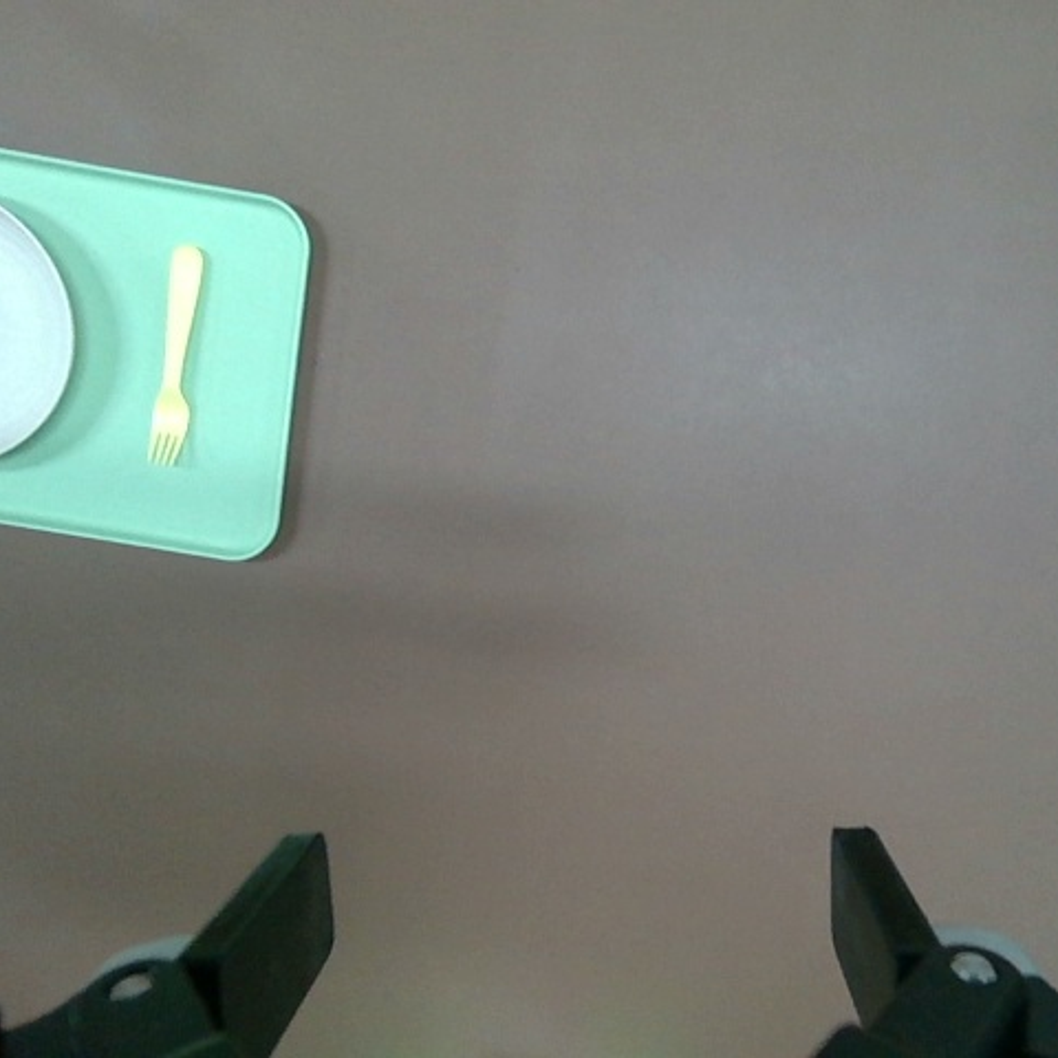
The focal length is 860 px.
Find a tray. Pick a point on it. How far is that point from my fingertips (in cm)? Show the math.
Where the fingertips would meet: pixel (581, 843), depth ≈ 16.4 cm
Tray: pixel (82, 479), depth ≈ 63.1 cm
Ahead = object depth − fingertip depth = 63.1 − 16.4 = 46.7 cm
Right of the fingertips ≈ -40.4 cm
Down from the fingertips ≈ -9.9 cm
Straight-line distance = √(ahead² + right² + down²) = √(46.7² + (-40.4)² + (-9.9)²) = 62.5 cm
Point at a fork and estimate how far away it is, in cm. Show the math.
Pixel: (184, 285)
Edge pixels: (165, 466), (191, 245)
Apparent size = √((191 − 165)² + (466 − 245)²) = 223 px
Physical size ≈ 16.2 cm
Depth = focal length × physical size / apparent size = 860 × 16.2 / 223 = 62.5 cm
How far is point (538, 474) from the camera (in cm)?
63.8
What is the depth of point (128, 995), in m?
0.101
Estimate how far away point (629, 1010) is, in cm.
70.0
